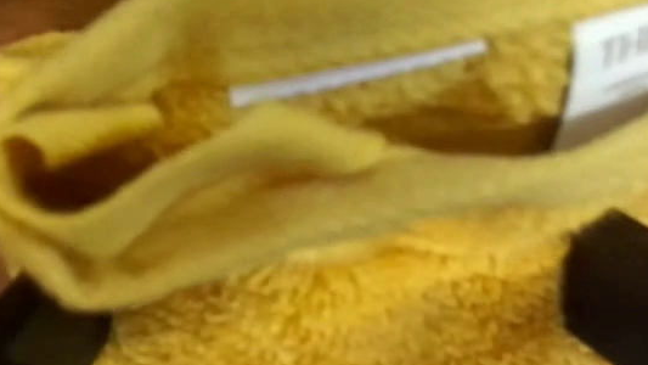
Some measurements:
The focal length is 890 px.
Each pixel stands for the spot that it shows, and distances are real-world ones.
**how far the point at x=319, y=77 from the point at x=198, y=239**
3.0 cm.

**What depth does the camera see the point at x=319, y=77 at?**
13.5 cm.

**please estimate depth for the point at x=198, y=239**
13.4 cm.

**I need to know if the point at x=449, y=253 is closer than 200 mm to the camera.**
Yes.

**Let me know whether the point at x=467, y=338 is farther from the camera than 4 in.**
Yes.

